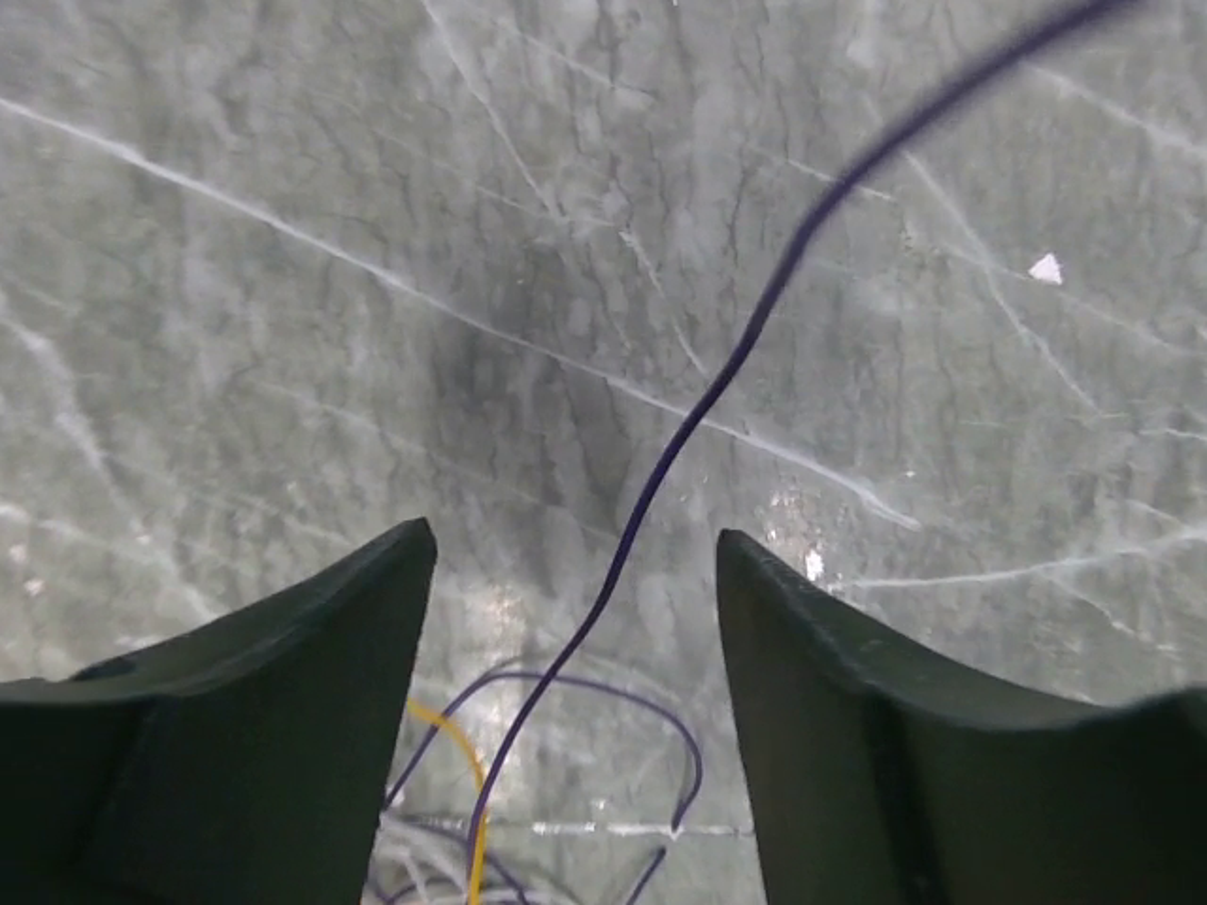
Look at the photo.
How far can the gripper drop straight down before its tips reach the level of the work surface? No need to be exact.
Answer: The drop is 64 millimetres.
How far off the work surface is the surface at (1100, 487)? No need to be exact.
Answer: Its height is 0 millimetres.
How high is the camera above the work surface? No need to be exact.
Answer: It's 210 millimetres up.
